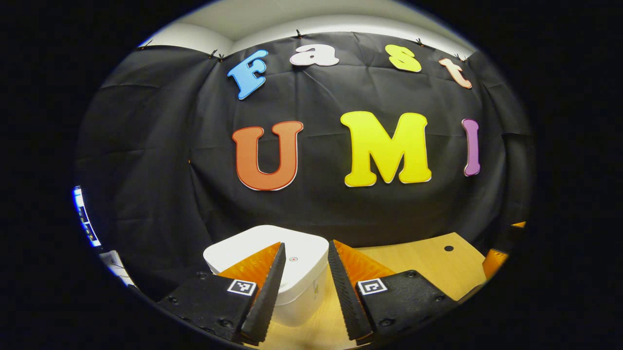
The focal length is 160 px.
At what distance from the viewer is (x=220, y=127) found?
58.8 cm

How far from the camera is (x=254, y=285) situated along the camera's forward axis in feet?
0.207

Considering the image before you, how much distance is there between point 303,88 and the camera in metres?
0.532

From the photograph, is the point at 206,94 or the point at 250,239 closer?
the point at 250,239

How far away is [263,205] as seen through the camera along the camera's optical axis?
22.29 inches

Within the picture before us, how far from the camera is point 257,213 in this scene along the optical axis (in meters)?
0.575

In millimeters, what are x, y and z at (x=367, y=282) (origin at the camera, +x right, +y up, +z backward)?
(31, -64, -63)

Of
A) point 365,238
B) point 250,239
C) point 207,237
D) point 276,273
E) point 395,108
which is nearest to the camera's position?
point 276,273

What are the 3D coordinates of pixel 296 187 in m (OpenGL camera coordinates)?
(-0.049, -0.032, -0.543)

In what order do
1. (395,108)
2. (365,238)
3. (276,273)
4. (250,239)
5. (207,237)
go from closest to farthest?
(276,273)
(250,239)
(395,108)
(365,238)
(207,237)

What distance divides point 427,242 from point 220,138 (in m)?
1.082

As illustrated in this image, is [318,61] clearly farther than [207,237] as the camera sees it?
No

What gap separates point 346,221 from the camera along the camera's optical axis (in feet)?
1.756

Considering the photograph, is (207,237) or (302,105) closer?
(302,105)

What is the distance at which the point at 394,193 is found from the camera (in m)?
0.488

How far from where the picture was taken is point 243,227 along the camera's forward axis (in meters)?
0.620

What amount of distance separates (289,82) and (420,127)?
1.875ft

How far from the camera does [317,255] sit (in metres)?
0.222

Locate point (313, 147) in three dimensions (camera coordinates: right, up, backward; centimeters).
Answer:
(1.1, 12.7, -52.7)

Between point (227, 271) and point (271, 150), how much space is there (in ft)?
1.701

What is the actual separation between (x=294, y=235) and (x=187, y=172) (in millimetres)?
675

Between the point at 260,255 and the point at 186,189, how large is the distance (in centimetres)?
74.4

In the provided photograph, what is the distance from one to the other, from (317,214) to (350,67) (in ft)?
2.332
